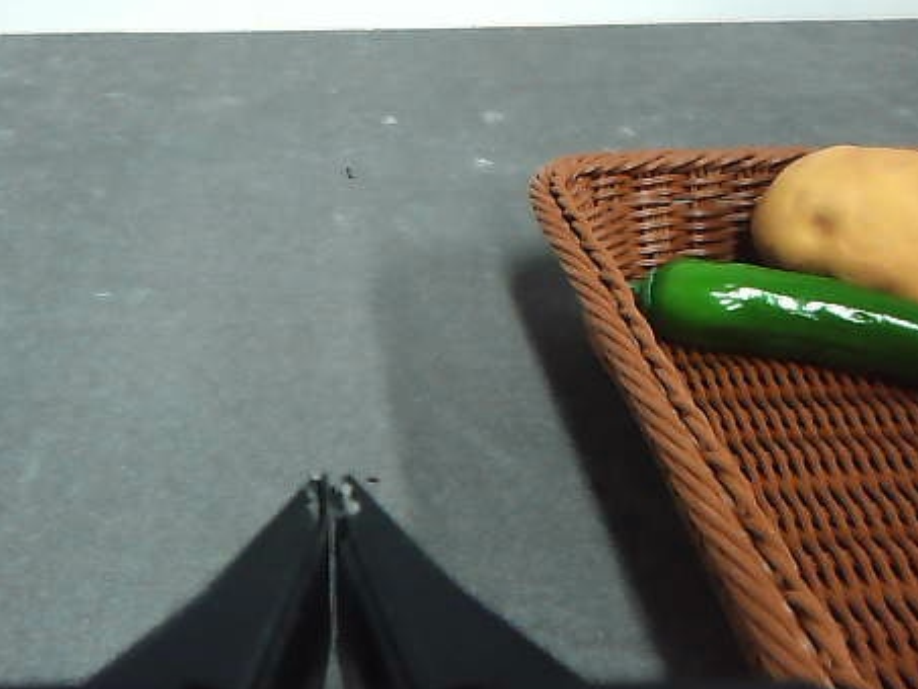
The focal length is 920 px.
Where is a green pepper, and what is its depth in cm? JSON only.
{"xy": [742, 309], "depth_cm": 32.8}
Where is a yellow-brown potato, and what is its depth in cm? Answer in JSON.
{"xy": [872, 217], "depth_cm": 32.1}
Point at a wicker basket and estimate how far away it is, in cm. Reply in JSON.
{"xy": [813, 477], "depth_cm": 28.9}
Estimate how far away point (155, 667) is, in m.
0.081
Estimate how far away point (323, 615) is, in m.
0.114
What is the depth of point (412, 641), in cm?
8.5
